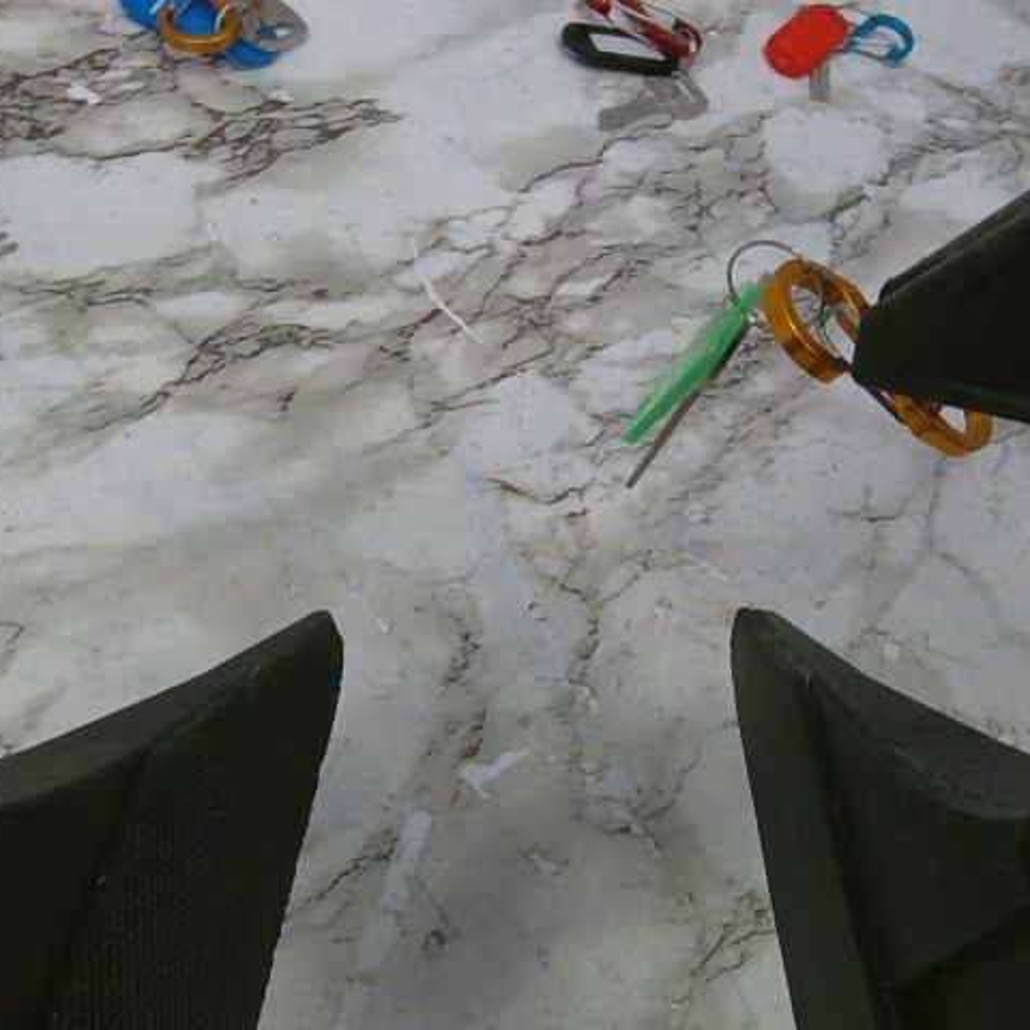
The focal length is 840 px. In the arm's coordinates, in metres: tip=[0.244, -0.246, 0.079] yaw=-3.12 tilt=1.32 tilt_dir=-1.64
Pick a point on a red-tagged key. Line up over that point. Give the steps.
Red-tagged key: pixel (810, 39)
Going straight down, the gripper lands at: (461, 712)
Error right in the image ~ 0.133 m
Error up in the image ~ 0.289 m
Image right, in the arm's axes = (cos(yaw), sin(yaw)) = (cos(-3.12), sin(-3.12)) = (-1.000, -0.022)
Image up, in the arm's axes = (-sin(yaw), cos(yaw)) = (0.022, -1.000)
Move = error right * image right + error up * image up = 0.133 * (-1.000, -0.022) + 0.289 * (0.022, -1.000) = (-0.127, -0.292) m
Target = tip + move = (0.244, -0.246) + (-0.127, -0.292) = (0.117, -0.538) m
Distance to move = sqrt((-0.127)**2 + (-0.292)**2) = 0.318 m
Lined up before the move (within 0.02 m)? 0.318 >= 0.02, so no
